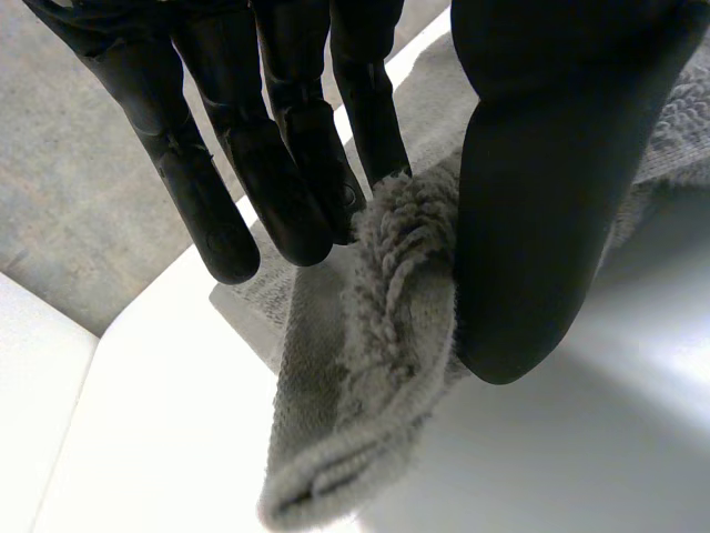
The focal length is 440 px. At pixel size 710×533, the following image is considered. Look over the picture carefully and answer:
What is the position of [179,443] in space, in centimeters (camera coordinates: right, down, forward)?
(-10.8, 10.6, 26.4)

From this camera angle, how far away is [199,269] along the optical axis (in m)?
0.508

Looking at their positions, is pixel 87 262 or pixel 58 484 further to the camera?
pixel 87 262

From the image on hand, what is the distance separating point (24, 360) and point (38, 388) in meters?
0.040

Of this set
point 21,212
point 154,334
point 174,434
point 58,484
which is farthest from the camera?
point 21,212

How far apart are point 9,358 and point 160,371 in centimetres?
19.7

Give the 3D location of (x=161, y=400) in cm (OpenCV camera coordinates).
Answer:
(-14.4, 9.7, 32.1)

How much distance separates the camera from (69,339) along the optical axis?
0.539m

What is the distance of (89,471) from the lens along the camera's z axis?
0.323 metres

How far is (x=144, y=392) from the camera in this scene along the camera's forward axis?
1.153 feet

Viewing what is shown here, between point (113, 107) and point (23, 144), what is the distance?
0.112 meters

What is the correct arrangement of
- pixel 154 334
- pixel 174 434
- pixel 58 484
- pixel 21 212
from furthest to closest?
pixel 21 212
pixel 154 334
pixel 58 484
pixel 174 434

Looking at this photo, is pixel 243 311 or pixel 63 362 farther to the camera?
pixel 63 362

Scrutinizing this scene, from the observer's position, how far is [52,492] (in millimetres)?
340

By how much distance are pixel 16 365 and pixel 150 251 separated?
0.220 metres

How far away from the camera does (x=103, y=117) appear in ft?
1.773

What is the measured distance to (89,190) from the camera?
55.9 cm

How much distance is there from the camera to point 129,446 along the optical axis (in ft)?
1.000

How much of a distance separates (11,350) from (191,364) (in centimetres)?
25.8

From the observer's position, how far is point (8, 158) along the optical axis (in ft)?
1.699

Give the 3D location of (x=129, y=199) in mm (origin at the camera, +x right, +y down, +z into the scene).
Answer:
(-303, -95, 579)

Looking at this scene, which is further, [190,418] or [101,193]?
[101,193]

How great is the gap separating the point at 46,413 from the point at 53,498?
0.368ft
